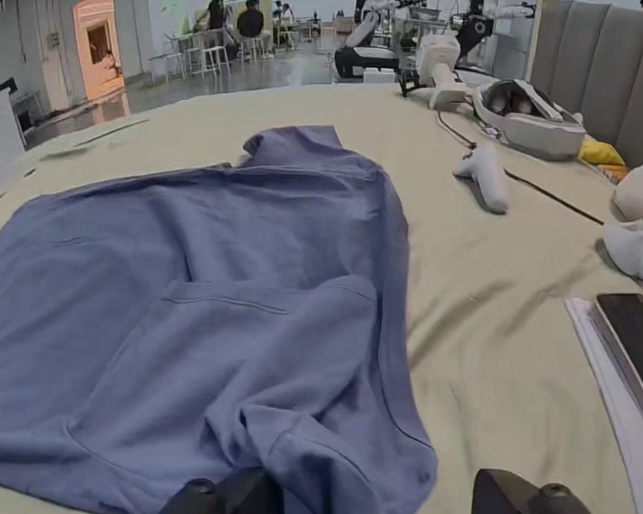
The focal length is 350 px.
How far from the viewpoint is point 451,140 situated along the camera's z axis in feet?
1.832

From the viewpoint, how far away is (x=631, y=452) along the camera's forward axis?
0.136 metres

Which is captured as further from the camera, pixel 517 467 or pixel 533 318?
pixel 533 318

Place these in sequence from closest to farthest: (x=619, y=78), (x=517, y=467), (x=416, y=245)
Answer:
1. (x=517, y=467)
2. (x=416, y=245)
3. (x=619, y=78)

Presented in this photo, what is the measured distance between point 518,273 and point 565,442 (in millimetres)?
166

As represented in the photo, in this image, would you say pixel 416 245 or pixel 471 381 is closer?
pixel 471 381

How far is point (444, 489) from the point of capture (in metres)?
0.148

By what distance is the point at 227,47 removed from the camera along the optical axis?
17.758 feet

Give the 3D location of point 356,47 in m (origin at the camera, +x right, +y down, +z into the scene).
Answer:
(0.290, -2.377, 3.514)

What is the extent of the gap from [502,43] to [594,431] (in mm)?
4377

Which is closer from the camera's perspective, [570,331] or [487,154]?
[570,331]

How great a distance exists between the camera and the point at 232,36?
538.4cm

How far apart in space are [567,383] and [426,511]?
0.138 metres

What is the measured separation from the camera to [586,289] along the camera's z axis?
0.858 ft

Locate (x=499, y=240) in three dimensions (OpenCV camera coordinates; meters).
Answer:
(0.179, -0.022, 0.324)

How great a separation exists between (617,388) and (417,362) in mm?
158

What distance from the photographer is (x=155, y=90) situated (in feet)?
15.546

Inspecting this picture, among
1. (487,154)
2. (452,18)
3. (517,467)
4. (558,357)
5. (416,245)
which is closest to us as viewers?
(517,467)

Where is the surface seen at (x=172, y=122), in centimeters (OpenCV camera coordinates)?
(-37.0, -33.7, 78.3)

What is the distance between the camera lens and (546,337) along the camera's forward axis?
22.2 centimetres

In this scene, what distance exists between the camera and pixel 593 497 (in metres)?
0.123

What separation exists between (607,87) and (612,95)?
0.094 ft

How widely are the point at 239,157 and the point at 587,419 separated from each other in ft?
1.764
